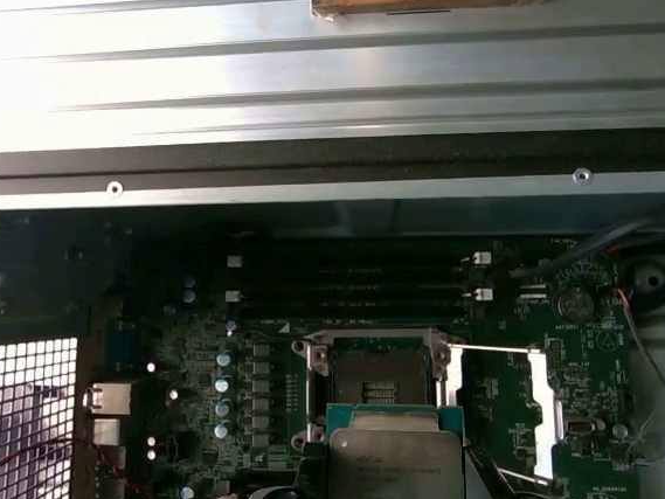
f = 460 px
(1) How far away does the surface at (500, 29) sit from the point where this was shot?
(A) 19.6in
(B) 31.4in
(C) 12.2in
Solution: (C)
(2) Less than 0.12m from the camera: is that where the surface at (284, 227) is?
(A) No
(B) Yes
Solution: (A)
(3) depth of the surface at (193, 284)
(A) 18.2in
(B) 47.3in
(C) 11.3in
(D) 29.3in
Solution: (C)
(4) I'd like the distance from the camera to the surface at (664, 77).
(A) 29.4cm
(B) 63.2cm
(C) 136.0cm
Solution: (A)
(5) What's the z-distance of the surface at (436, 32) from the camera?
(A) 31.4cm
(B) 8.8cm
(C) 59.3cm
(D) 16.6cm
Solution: (A)
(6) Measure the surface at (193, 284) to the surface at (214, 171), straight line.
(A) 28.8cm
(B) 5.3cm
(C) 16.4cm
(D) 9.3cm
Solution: (C)
